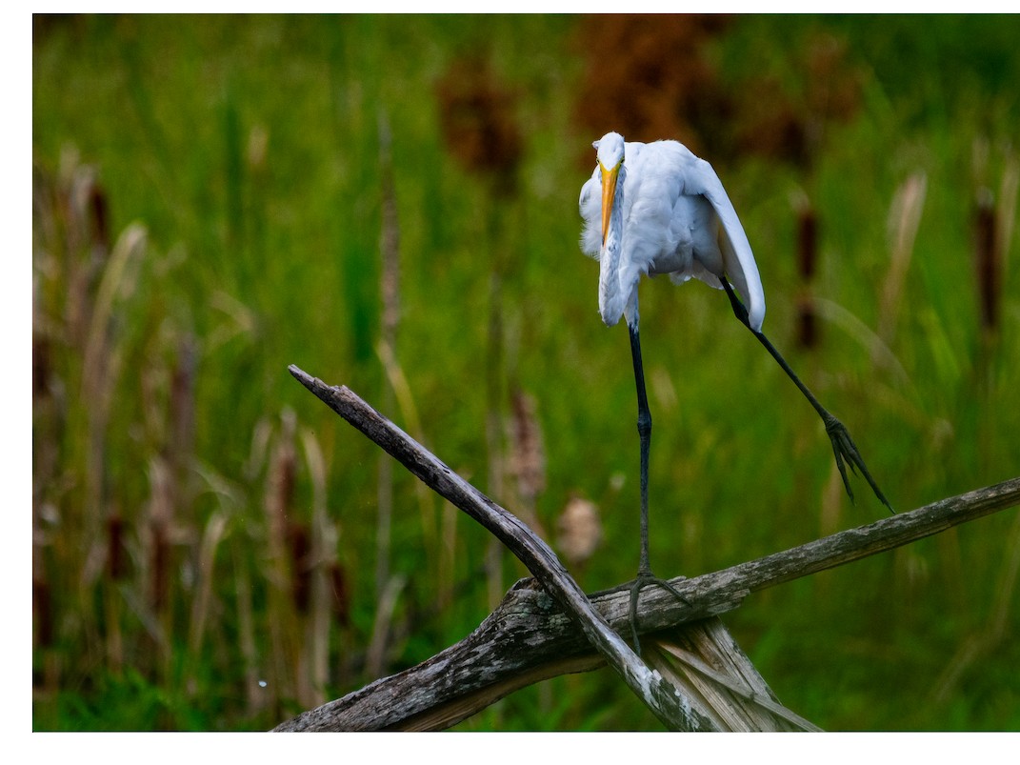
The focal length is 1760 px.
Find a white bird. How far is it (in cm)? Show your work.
Pixel: (685, 246)
Edges: (621, 136), (680, 598)
Size in the image = sqrt((680 - 621)^2 + (598 - 136)^2) = 466 px
Actual size ≈ 51.8 cm
Distance = focal length * actual size / size in the image = 1760 * 51.8 / 466 = 195.6 cm
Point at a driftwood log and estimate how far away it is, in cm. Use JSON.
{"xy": [590, 622], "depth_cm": 198.1}
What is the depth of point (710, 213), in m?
2.007
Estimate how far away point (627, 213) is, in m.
1.939
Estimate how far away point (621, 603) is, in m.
2.098
